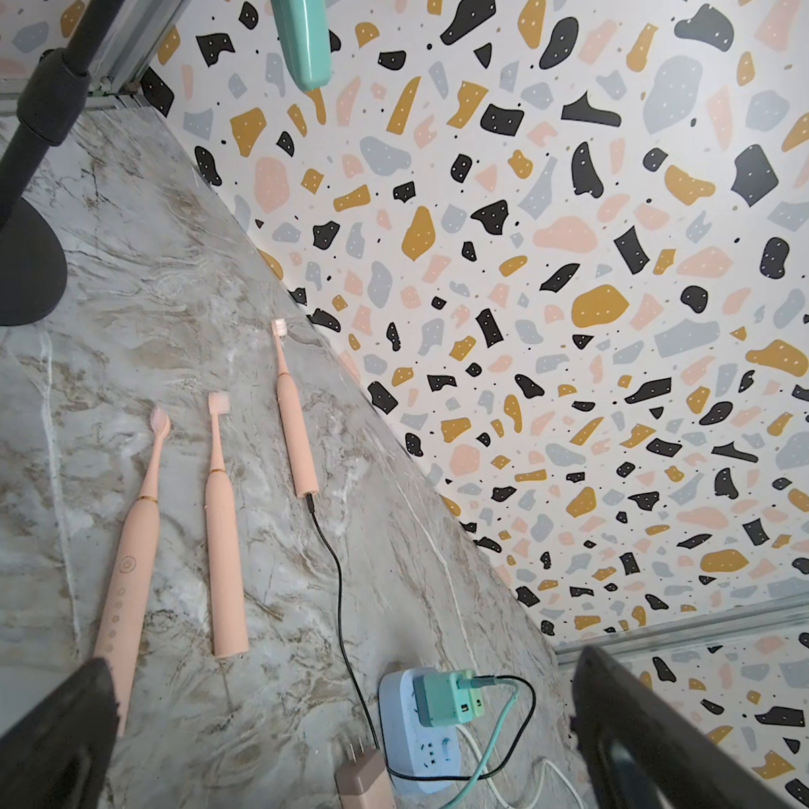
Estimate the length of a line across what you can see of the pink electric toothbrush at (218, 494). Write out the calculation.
Actual span ≈ 20.1 cm
Edge pixels: (211, 394), (231, 655)
Span in the image = √((231 − 211)² + (655 − 394)²) = 262 px
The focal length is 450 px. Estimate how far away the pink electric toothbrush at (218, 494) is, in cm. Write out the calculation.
Distance from the camera = focal length × actual span / span in the image = 450 × 20.1 / 262 = 34.5 cm
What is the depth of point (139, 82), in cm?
57.0
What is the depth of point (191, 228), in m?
0.520
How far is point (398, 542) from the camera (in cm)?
59.8
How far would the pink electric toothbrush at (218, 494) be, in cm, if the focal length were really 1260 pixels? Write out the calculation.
Distance from the camera = focal length × actual span / span in the image = 1260 × 20.1 / 262 = 96.7 cm
